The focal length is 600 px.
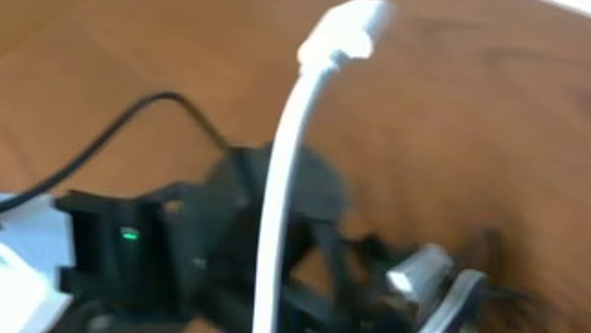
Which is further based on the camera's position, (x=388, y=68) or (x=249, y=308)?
(x=388, y=68)

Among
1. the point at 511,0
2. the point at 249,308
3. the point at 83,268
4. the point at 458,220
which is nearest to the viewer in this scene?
the point at 83,268

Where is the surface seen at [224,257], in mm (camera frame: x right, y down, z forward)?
(-39, 48, 313)

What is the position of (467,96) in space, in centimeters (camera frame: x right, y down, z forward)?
(17.8, -7.3, 64.6)

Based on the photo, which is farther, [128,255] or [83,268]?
[128,255]

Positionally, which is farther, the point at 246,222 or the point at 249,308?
the point at 249,308

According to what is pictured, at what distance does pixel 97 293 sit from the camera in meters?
0.285

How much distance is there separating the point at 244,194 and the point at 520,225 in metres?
0.339

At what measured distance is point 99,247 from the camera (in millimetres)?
303

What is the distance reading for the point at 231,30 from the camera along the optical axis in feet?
2.645

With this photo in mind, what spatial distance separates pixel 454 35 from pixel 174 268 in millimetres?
492

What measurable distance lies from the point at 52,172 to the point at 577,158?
58.5cm

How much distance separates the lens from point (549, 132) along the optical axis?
597 millimetres

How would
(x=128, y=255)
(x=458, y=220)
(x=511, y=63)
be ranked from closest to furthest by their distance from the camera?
(x=128, y=255)
(x=458, y=220)
(x=511, y=63)

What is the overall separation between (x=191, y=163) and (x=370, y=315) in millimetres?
372

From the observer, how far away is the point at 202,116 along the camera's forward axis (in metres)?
0.717

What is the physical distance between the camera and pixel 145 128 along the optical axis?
0.730m

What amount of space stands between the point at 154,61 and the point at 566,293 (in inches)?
22.43

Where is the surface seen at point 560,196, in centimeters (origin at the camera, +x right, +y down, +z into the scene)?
(23.5, 2.8, 55.3)

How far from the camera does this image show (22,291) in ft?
0.874

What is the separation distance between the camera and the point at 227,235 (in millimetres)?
301

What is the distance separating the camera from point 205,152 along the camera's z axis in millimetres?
684

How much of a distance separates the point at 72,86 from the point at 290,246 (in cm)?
61.3
